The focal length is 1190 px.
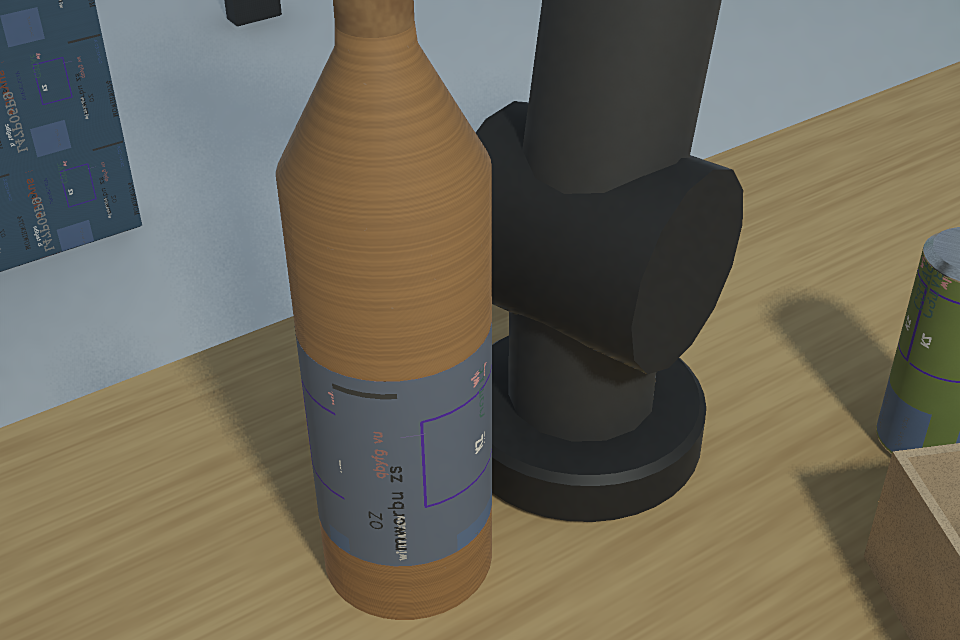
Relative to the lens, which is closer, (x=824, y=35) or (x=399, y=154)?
(x=399, y=154)

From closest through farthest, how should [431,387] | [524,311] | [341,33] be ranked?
[341,33]
[431,387]
[524,311]

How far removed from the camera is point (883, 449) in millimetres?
686

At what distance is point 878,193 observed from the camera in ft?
2.989

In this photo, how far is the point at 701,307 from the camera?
2.007ft

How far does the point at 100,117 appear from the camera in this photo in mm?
1949

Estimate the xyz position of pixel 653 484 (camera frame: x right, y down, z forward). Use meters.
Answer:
(0.092, 0.088, 0.633)

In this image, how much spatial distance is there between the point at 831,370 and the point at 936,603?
0.218m

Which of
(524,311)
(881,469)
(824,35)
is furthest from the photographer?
(824,35)

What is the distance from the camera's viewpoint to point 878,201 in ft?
2.959

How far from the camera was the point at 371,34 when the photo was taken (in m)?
0.435

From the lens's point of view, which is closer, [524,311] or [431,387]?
[431,387]

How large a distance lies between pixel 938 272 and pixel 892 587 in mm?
160

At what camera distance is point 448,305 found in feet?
1.587

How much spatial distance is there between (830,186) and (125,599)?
60.3cm

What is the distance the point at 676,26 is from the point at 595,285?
12.1cm

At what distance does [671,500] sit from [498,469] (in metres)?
0.099

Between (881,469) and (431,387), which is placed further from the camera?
(881,469)

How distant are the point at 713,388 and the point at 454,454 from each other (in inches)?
9.83

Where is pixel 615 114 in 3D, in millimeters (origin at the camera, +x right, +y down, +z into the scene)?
(61, -93, 536)

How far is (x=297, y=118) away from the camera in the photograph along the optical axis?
2.421 metres

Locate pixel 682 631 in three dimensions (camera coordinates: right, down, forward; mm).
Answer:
(100, 153, 584)

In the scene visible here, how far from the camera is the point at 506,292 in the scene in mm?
595
